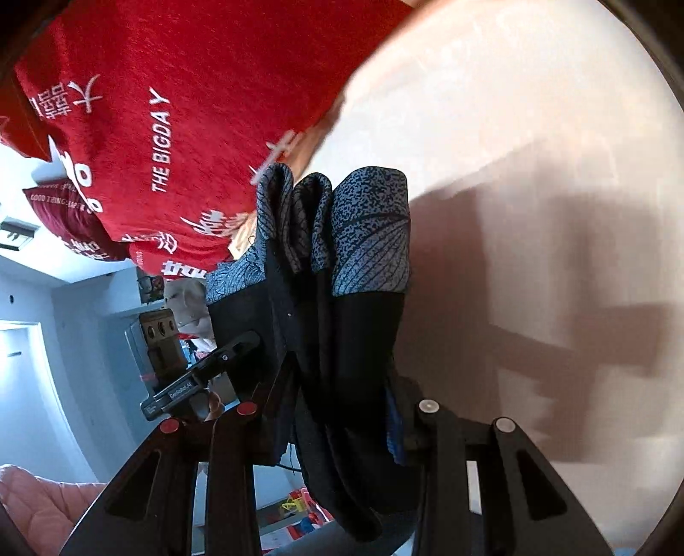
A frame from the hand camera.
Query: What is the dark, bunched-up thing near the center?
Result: A piece of folded fabric
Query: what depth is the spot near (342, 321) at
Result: ~106 millimetres
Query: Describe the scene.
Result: A gripper is at a bunch of dark fabric above a pale surface, where shadows are cast. Red fabric items with white lettering are at the upper left. Beyond them is a room with pale walls, some equipment and a bright doorway.
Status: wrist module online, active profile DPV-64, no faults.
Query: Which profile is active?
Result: DPV-64
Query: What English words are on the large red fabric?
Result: THE BIGDAY
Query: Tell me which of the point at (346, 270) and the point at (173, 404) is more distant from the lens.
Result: The point at (173, 404)
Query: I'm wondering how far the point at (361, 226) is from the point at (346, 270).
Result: ~18 millimetres
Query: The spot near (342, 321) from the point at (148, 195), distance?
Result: ~598 millimetres
